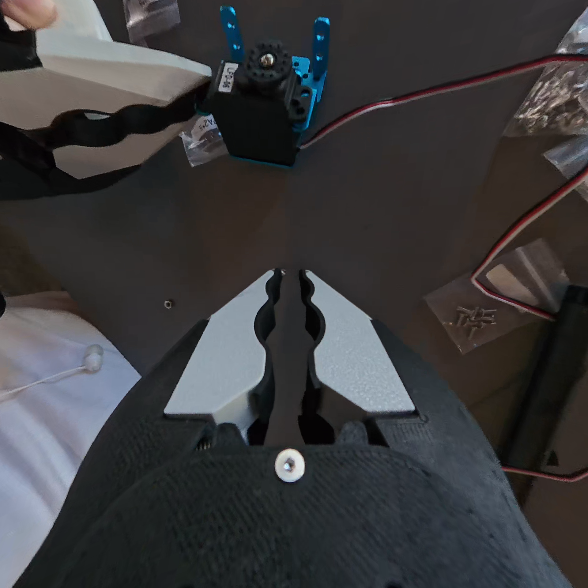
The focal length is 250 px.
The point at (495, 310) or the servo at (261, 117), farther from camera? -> The point at (495, 310)
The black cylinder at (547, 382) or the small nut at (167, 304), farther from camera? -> The small nut
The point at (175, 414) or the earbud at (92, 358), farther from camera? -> The earbud at (92, 358)
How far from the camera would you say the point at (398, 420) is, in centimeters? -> About 6.2 cm
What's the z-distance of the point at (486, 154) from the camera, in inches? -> About 5.2 in
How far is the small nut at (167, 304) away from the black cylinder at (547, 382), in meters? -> About 0.250 m
